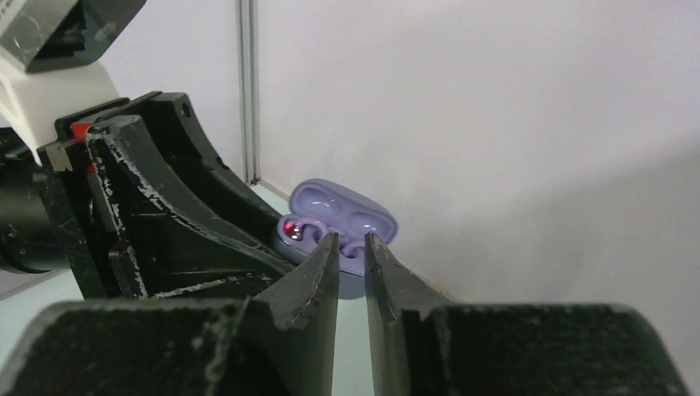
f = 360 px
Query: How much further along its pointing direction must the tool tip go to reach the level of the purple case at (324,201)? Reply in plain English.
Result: 34 millimetres.
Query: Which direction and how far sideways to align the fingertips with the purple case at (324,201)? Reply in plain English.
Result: Looks like 14 millimetres left.
